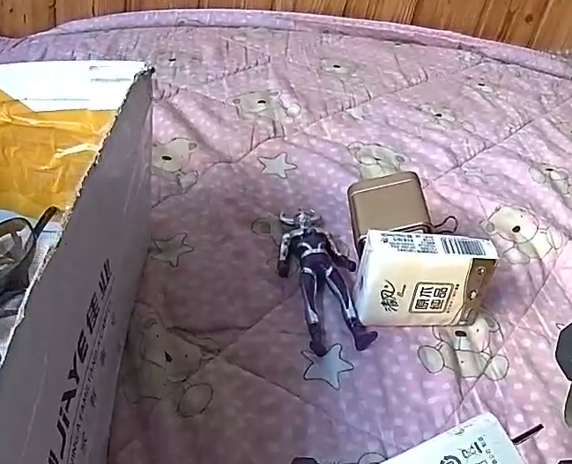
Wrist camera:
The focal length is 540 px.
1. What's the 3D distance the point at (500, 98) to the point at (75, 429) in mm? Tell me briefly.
Around 568 millimeters.
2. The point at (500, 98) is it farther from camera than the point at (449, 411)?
Yes
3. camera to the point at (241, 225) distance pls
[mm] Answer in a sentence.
The point at (241, 225) sits about 363 millimeters away.
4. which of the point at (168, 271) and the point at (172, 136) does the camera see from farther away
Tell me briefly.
The point at (172, 136), by depth.
